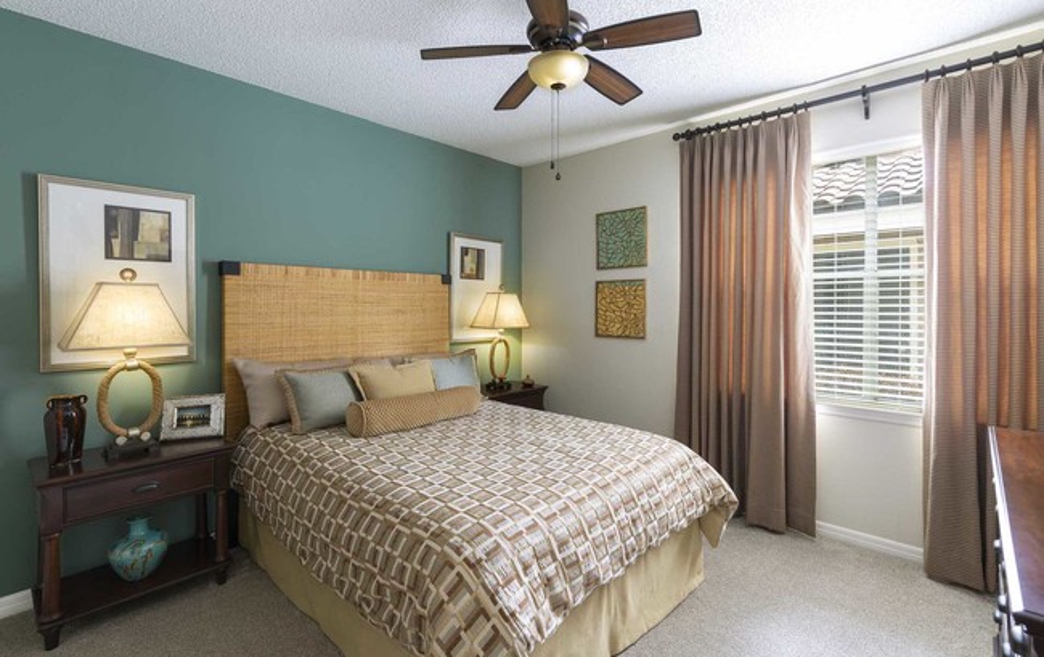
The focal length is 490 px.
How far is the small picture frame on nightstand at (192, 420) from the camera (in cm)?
249.2
